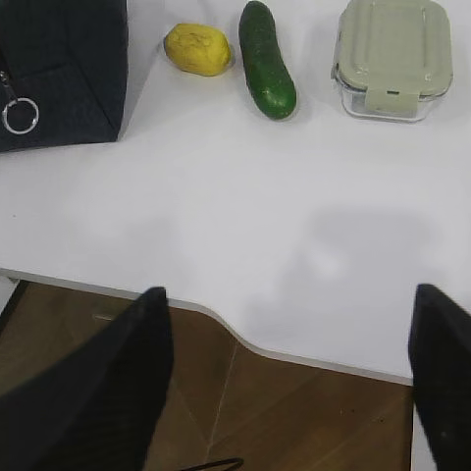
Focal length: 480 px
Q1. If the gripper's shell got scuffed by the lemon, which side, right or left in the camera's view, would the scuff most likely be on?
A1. left

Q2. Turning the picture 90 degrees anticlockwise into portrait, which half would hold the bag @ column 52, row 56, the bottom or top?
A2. bottom

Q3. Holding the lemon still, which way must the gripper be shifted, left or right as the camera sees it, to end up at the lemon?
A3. left

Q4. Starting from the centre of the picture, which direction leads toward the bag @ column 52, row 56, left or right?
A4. left

